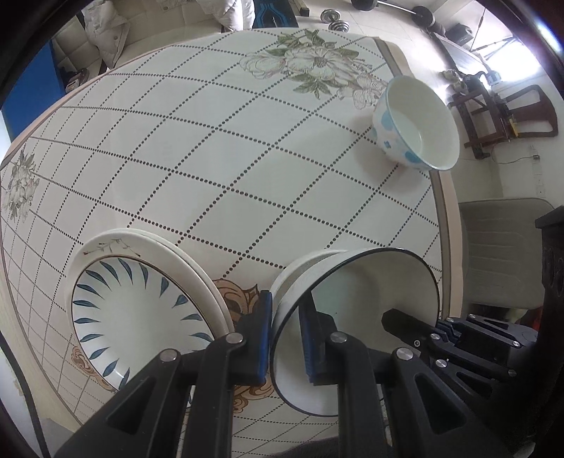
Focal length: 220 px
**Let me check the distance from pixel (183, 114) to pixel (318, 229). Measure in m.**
0.188 meters.

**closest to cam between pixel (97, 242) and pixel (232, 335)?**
Pixel (232, 335).

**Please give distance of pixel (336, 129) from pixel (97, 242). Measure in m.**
0.268 meters.

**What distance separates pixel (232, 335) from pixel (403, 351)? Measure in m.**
0.066 meters.

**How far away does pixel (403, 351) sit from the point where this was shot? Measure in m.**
0.063 meters.

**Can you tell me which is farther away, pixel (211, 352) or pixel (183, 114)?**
Pixel (183, 114).

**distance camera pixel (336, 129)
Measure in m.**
0.210 meters.

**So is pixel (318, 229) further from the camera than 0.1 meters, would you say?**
Yes.

